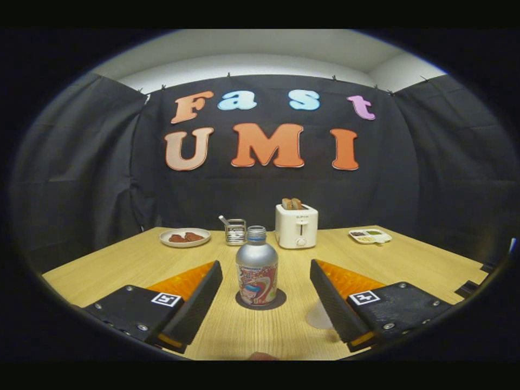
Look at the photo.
The true width of the silver bottle is 64 mm.
The actual distance between the dark round coaster near (281, 299) and the silver bottle near (257, 267) is close to 119 mm.
Comparing how far the white toaster and the silver bottle are from the camera, the nearer is the silver bottle.
